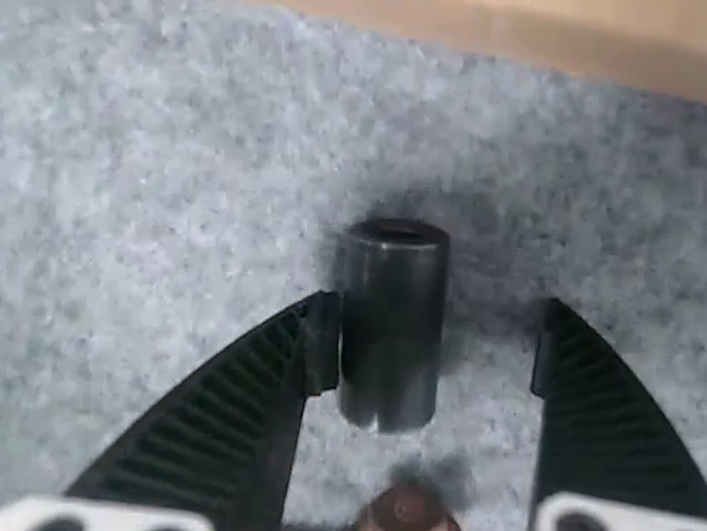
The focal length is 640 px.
The maximum extent of the black sleeve is roughly 4 cm.
From the look of it, the black sleeve is 11 cm from the camera.
